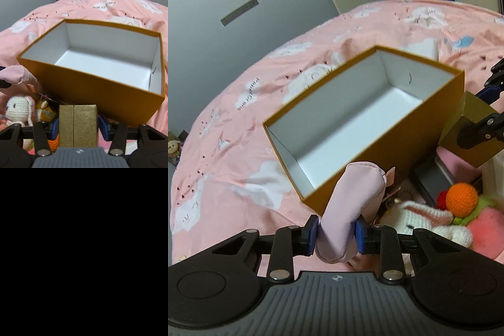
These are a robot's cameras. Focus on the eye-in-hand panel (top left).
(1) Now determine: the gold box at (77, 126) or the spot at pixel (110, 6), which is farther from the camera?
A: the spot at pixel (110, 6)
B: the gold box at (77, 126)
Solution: A
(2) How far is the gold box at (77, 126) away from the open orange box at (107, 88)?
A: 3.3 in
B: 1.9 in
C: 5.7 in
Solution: A
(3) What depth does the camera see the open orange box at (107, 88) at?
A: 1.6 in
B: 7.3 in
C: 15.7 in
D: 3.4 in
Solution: B
